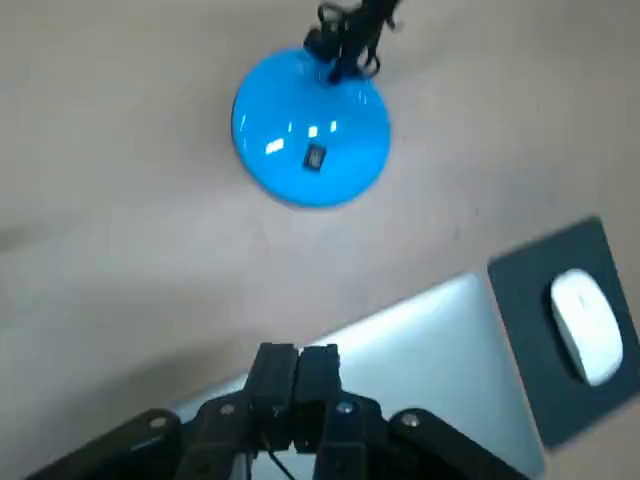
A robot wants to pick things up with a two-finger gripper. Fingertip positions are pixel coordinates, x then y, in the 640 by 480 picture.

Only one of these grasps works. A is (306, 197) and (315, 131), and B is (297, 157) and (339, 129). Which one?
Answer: A

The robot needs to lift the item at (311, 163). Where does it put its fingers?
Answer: [[288, 156], [329, 170]]

